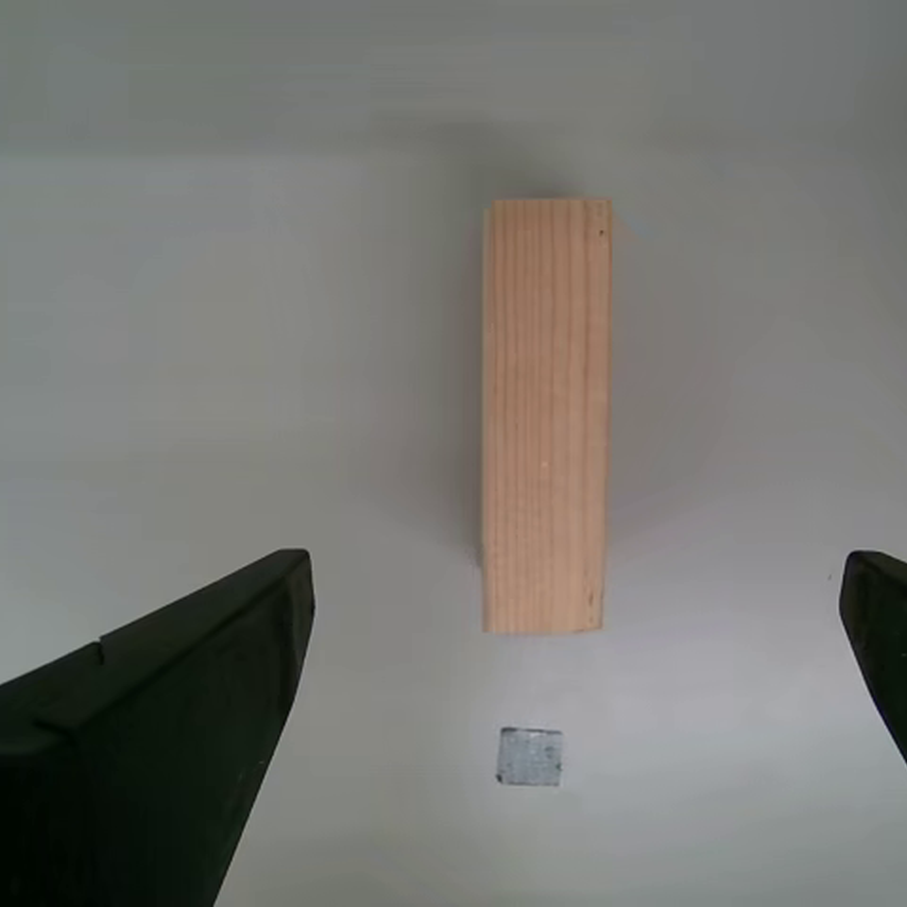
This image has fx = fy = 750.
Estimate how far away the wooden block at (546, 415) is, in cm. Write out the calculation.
Physical size ≈ 12.2 cm
Edges: (544, 632), (548, 201)
Size in the image = √((548 − 544)² + (632 − 201)²) = 431 px
Distance from the camera = focal length × physical size / size in the image = 750 × 12.2 / 431 = 21.2 cm
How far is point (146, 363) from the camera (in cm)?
26.6
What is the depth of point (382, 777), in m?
0.294
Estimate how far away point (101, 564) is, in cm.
27.9
